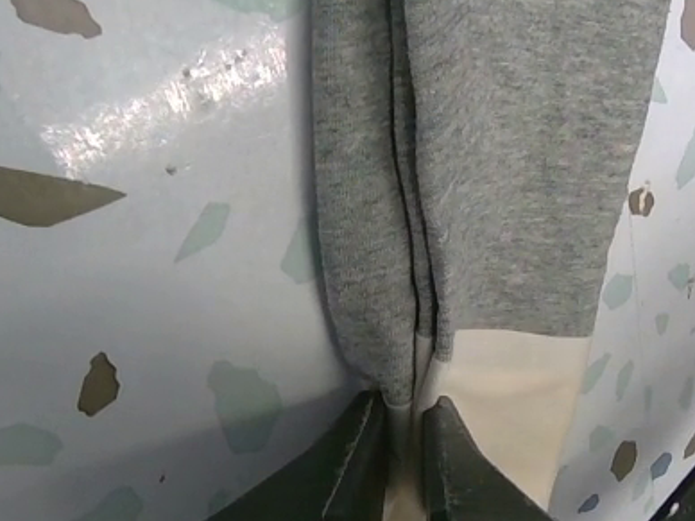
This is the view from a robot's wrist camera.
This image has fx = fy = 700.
- farther object (the surface at (509, 330) | the surface at (267, 346)): the surface at (509, 330)
- camera depth of the surface at (11, 215): 10 cm
- the surface at (577, 503) to the surface at (38, 188) straight line: 19 cm
- depth of the surface at (577, 503): 22 cm
